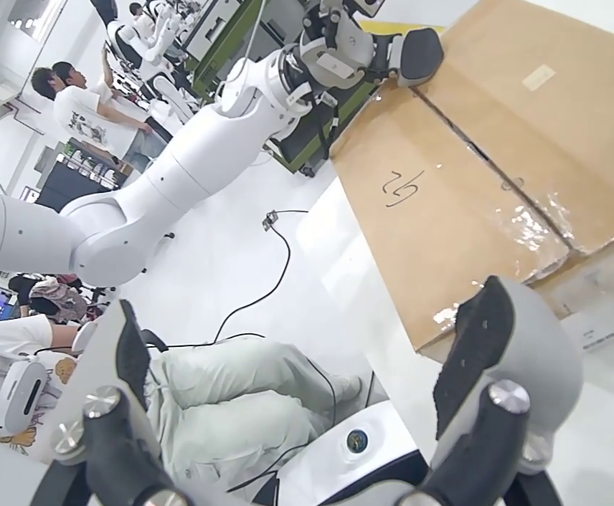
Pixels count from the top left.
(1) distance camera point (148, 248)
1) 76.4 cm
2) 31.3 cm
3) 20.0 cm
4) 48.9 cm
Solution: 4) 48.9 cm
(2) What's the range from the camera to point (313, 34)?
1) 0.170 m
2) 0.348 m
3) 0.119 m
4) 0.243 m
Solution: 2) 0.348 m
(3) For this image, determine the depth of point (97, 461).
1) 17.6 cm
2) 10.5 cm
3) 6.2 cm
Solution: 3) 6.2 cm
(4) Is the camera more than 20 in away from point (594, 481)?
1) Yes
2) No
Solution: 2) No
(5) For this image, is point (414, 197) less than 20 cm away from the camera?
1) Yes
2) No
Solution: 2) No
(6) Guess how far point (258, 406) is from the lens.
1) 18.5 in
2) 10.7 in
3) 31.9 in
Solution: 3) 31.9 in
